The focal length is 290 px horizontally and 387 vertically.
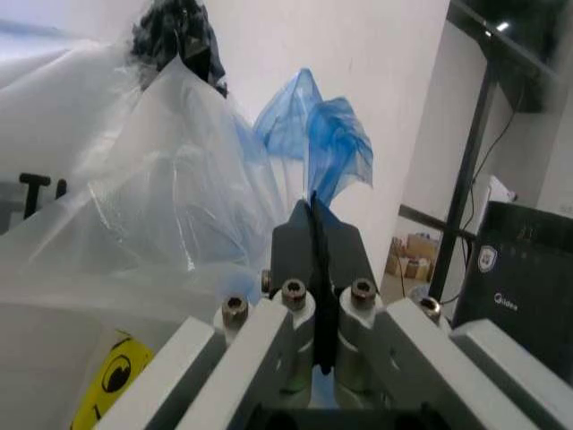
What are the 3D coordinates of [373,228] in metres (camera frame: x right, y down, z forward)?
(0.174, 0.018, 0.571)

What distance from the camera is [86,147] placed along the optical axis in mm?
229

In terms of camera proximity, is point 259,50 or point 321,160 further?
point 259,50

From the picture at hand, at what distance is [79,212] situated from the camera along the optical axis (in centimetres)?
21.9

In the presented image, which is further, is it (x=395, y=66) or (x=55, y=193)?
(x=395, y=66)

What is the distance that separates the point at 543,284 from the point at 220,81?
2.036 ft

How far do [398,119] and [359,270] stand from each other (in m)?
0.520

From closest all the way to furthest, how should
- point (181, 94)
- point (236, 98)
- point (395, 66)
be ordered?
point (181, 94) < point (236, 98) < point (395, 66)

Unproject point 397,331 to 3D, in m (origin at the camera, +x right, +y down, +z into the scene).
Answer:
(0.027, 0.021, 0.070)

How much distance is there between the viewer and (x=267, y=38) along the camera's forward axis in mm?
353

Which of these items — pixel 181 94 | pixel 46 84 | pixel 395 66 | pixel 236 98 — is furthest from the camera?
pixel 395 66

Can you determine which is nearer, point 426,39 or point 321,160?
point 321,160

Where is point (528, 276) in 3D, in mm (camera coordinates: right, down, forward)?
(461, 84, 546)

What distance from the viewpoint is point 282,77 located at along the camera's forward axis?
376mm

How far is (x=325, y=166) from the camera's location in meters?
0.152

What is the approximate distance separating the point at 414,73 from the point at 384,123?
110 millimetres

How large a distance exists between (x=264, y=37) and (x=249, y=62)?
3.2cm

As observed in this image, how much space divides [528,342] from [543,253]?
0.417 ft

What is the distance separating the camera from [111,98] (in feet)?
0.770

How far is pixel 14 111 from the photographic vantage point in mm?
193

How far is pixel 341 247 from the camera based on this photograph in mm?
106

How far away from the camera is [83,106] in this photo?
222 mm
